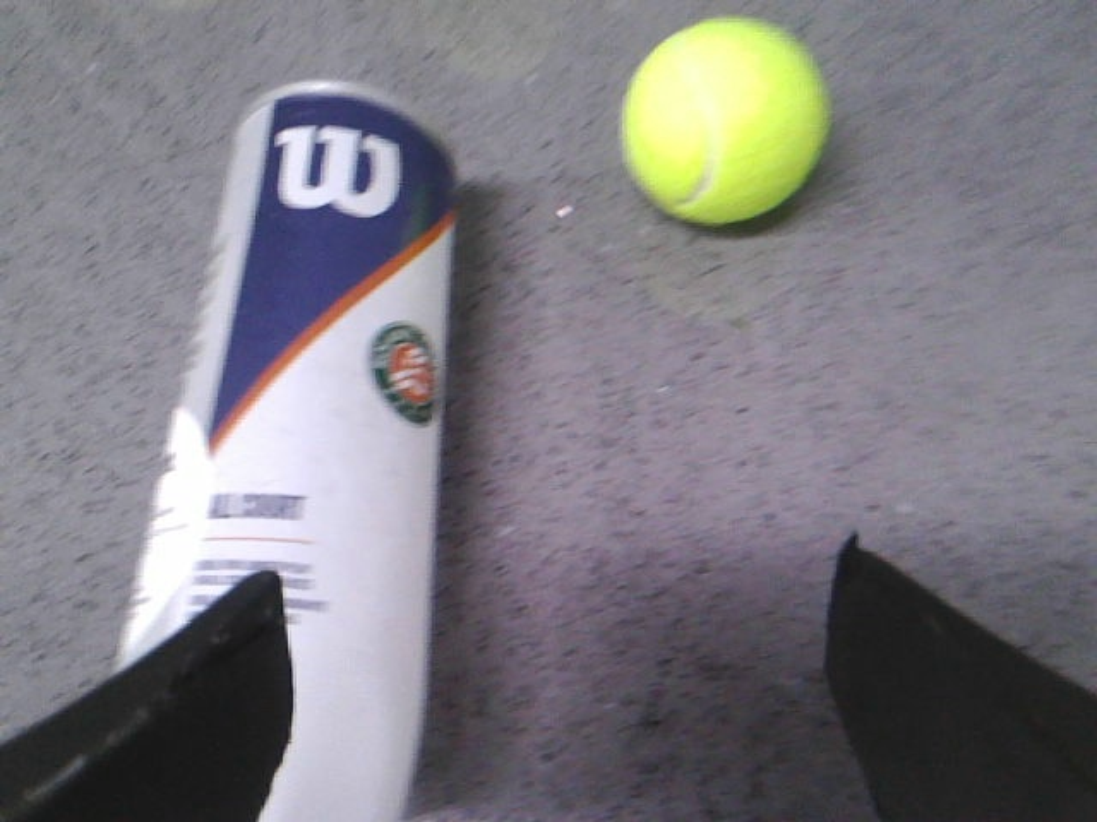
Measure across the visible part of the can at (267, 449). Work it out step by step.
Actual size ≈ 7.0 cm
Opposite edges: (166, 443), (440, 460)
Apparent size = sqrt((440 - 166)^2 + (460 - 443)^2) = 275 px
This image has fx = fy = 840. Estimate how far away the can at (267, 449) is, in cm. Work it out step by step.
Distance from the camera = focal length * actual size / apparent size = 840 * 7.0 / 275 = 21.4 cm
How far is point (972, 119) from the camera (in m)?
0.318
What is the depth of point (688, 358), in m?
0.284
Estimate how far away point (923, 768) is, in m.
0.090
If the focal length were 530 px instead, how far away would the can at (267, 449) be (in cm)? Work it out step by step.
Distance from the camera = focal length * actual size / apparent size = 530 * 7.0 / 275 = 13.5 cm
